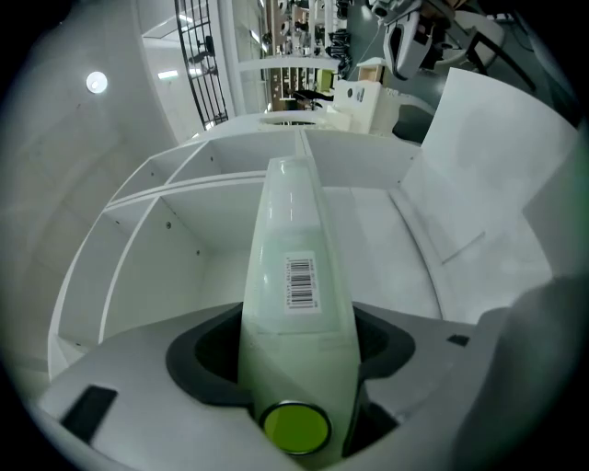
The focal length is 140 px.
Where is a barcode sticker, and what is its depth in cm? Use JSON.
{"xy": [301, 285], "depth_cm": 9.1}
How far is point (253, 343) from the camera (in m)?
0.070
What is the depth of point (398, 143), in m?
0.403
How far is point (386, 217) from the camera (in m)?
0.498
